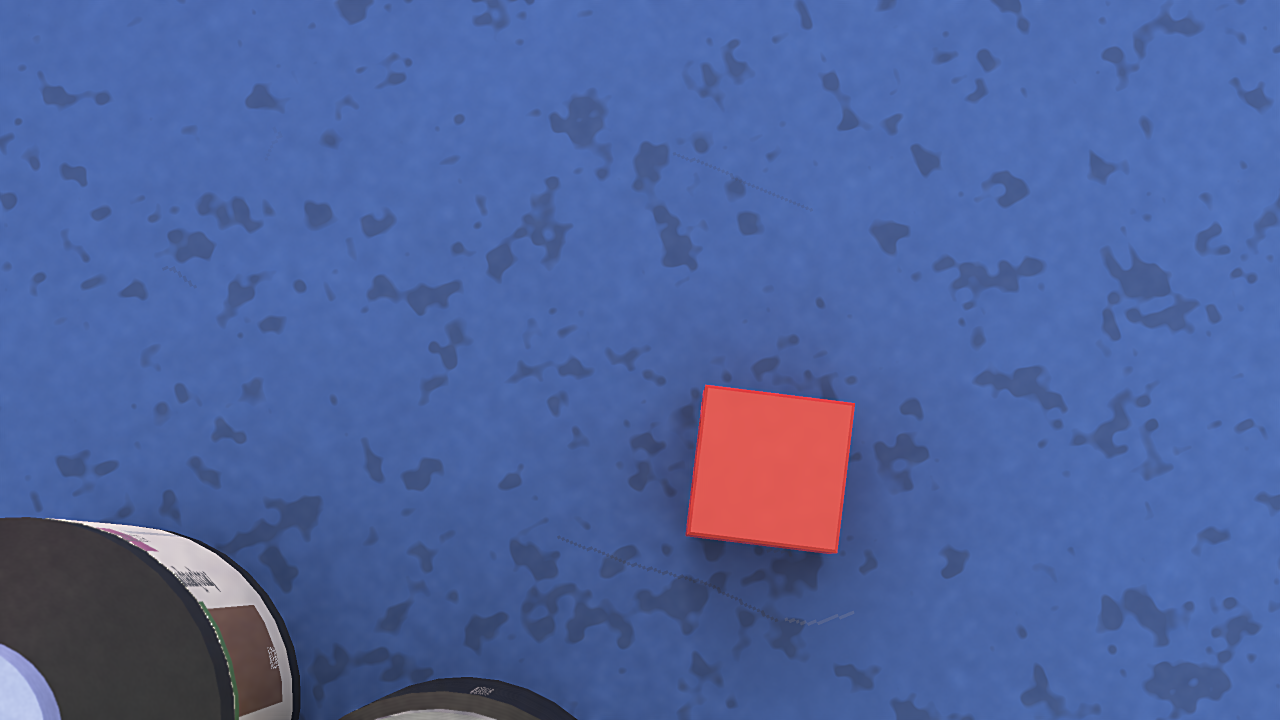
Could you estimate how far the cube seen at (x=770, y=469) is from the camera?
[A] 0.89 metres
[B] 0.59 metres
B
I need the actual distance from the point at (x=262, y=635) to the cube seen at (x=770, y=469), not the on-screen one.
[A] 0.06 metres
[B] 0.04 metres
[C] 0.10 metres
C
I'm wondering how far the point at (x=995, y=161) is from the point at (x=731, y=418).
[A] 0.08 metres
[B] 0.18 metres
A
What's the depth of the point at (x=731, y=418) in this frame?
[A] 0.59 metres
[B] 0.39 metres
A
Guess how far the point at (x=482, y=667) is from the lens.
[A] 0.62 metres
[B] 1.25 metres
A
What's the depth to the point at (x=733, y=161)?
[A] 0.92 metres
[B] 0.62 metres
B
